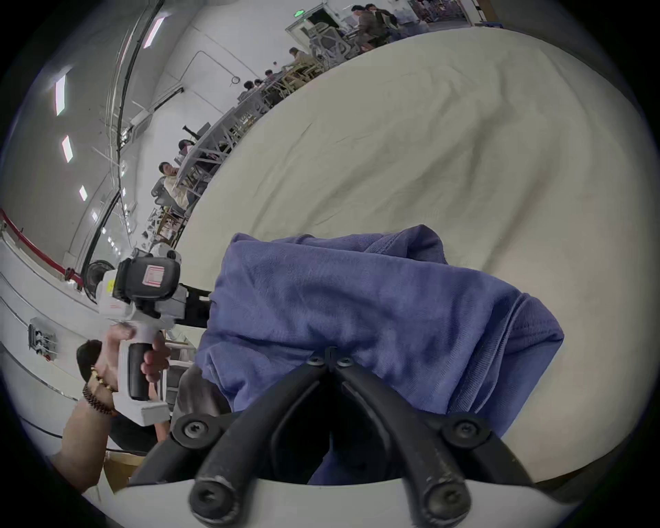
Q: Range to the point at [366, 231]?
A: Depth: 15.7 cm.
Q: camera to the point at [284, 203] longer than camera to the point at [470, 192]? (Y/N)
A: Y
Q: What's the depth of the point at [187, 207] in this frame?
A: Maybe 218.1 cm.
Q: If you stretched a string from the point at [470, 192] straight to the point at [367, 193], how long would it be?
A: I'd say 9.3 cm.
